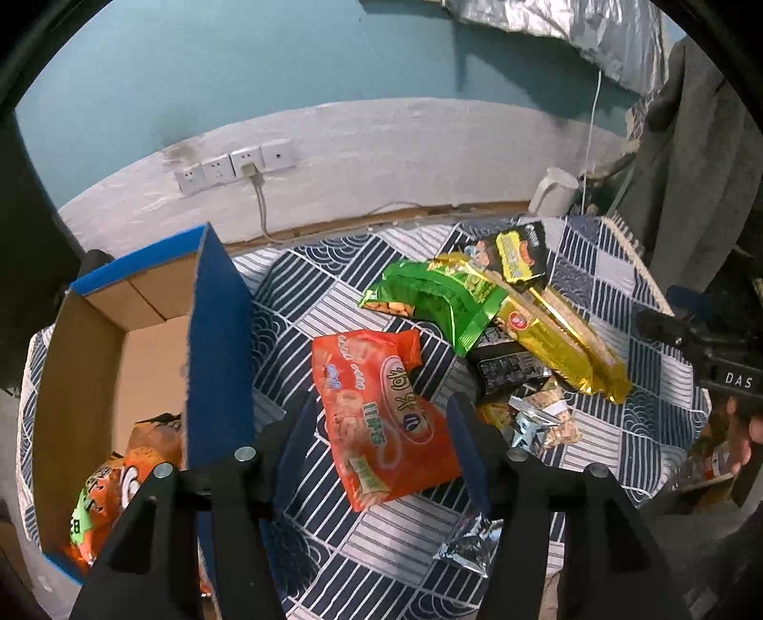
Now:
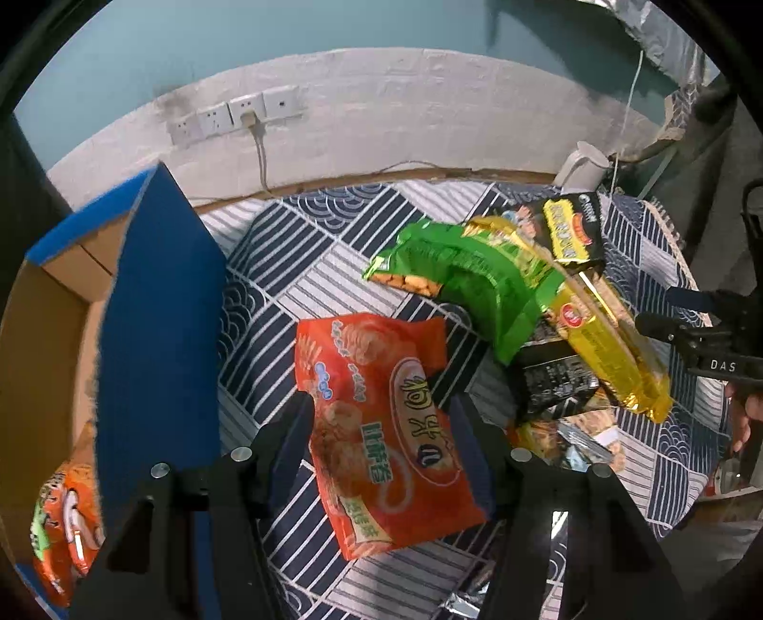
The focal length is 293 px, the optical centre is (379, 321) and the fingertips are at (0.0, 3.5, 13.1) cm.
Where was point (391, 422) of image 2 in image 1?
[383, 402]
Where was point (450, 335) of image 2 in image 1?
[426, 343]
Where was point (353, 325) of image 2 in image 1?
[353, 338]
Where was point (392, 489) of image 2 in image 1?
[387, 449]
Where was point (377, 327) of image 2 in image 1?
[370, 338]
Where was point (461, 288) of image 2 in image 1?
[428, 307]
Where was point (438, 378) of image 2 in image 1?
[419, 373]
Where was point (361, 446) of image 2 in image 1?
[362, 420]
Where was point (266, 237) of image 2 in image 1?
[283, 279]
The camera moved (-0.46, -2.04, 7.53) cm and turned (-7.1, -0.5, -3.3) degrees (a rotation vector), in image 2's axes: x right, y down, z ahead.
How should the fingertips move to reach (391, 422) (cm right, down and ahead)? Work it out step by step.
In image 1: (383, 402)
Lens distortion: small
Corrected for the turn = (383, 402) rotated by (7.1, 0.5, 3.3) degrees = (382, 364)
Disparity in y = 364 - 422 = -58 px
Pixels from centre = 364 - 321 = 43 px
Depth = (focal length * move down - pixels from centre * move ahead) / disparity = (293 * (-2.04) - 43 * 7.53) / (-58) = (-597.72 - 323.79) / (-58) = -921.51 / (-58) = 15.9 cm
Right of the camera: about 0.7 cm
Down from the camera: about 5.7 cm
Offset = (right, down, depth) - fingertips = (0.7, 5.7, 15.9) - (0.0, 3.5, 13.1) = (0.7, 2.2, 2.8) cm
Would the fingertips close on that exact spot? no
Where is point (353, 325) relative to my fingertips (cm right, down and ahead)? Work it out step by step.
In image 1: (353, 338)
Lens distortion: small
Corrected for the turn = (353, 338) rotated by (7.1, 0.5, 3.3) degrees = (356, 300)
Disparity in y = 300 - 325 = -25 px
Pixels from centre = 300 - 321 = -21 px
Depth = (focal length * move down - pixels from centre * move ahead) / disparity = (293 * (-2.04) - (-21) * 7.53) / (-25) = (-597.72 - (-158.13)) / (-25) = -439.59 / (-25) = 17.6 cm
Right of the camera = (x - centre x) * depth / focal length = (353 - 379) * 17.6 / 293 = -1.6 cm
Down from the camera = (y - centre y) * depth / focal length = (325 - 321) * 17.6 / 293 = 0.2 cm
Offset = (right, down, depth) - fingertips = (-1.6, 0.2, 17.6) - (0.0, 3.5, 13.1) = (-1.6, -3.3, 4.5) cm
Would the fingertips close on that exact spot? no
